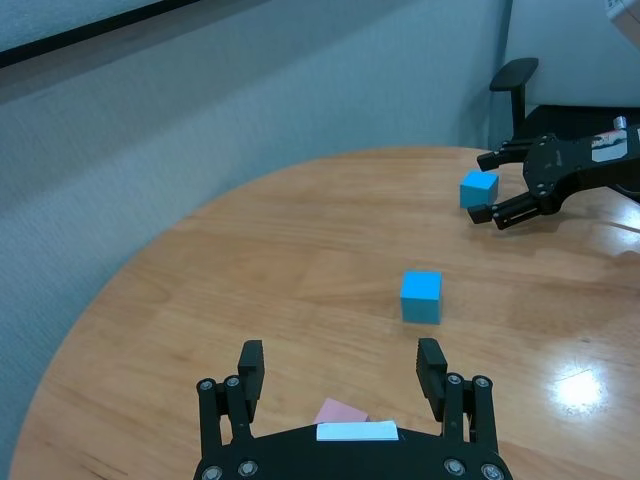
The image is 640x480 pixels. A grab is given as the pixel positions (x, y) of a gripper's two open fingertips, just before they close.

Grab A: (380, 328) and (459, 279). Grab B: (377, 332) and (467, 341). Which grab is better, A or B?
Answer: A

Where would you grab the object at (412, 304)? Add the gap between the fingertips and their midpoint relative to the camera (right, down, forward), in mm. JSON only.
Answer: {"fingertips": [[392, 301], [455, 307]], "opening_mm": 52, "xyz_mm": [90, 50, 328]}

